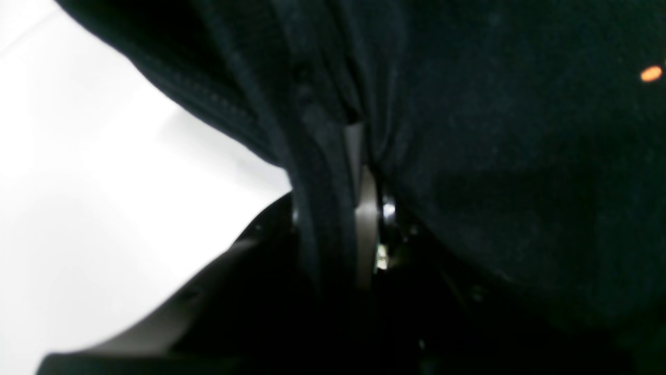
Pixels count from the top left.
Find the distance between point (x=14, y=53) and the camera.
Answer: ~146 millimetres
